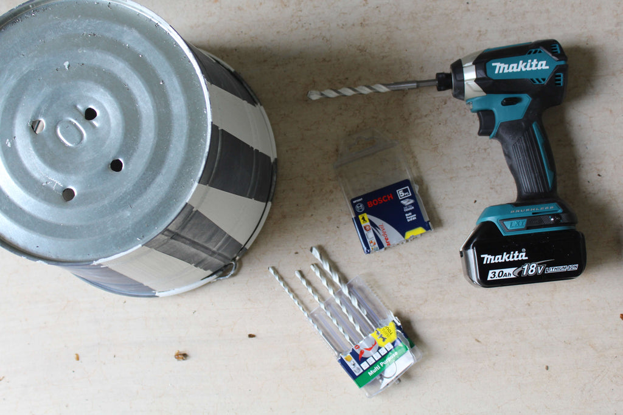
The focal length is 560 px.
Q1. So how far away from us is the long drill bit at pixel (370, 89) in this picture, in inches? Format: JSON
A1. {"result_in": 20.8}

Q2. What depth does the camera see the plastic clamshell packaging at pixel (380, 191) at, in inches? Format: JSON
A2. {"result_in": 21.2}

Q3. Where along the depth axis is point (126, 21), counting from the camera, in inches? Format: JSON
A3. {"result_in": 15.9}

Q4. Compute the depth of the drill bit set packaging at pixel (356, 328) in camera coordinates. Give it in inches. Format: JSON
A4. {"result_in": 21.2}

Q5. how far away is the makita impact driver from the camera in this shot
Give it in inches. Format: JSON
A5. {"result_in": 19.6}

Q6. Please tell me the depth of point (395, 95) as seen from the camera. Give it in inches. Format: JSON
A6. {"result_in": 21.3}

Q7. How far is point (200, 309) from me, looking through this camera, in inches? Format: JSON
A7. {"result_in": 21.8}

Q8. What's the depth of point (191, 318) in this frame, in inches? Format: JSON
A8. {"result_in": 21.8}

